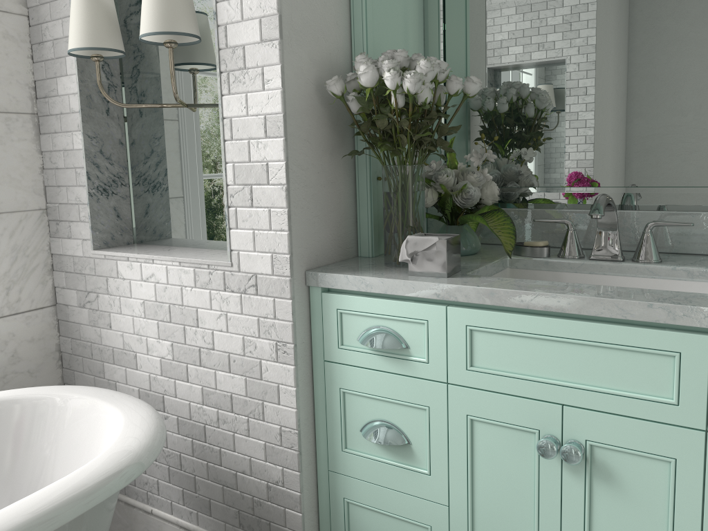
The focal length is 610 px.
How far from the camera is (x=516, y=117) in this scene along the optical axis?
7.08 feet

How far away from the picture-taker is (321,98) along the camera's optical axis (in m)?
1.87

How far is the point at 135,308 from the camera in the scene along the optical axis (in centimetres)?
218

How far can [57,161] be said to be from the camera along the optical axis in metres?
2.33

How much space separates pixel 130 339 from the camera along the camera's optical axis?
2224 mm

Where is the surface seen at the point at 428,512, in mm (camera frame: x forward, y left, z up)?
(1715, -208, -764)

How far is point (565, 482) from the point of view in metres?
1.49

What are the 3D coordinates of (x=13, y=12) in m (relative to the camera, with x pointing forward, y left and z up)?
(2.27, 1.26, 0.84)

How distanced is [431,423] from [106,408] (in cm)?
97

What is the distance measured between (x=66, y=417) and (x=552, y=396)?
146cm

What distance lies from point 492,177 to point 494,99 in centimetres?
35

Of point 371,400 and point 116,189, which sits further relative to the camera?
point 116,189

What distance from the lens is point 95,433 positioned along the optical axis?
1.85 m

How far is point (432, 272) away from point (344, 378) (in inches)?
16.7

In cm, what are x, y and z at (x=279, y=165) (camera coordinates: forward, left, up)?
(175, 21, 21)

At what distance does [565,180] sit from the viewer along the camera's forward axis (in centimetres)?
210

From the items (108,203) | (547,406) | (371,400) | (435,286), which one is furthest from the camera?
(108,203)

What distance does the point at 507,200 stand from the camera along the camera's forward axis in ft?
7.22

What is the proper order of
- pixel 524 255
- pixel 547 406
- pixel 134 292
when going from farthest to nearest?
1. pixel 134 292
2. pixel 524 255
3. pixel 547 406

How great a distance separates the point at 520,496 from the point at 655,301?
61 cm

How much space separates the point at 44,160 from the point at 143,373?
92cm

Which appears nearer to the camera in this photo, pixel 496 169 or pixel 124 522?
pixel 496 169

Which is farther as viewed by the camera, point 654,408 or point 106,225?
point 106,225
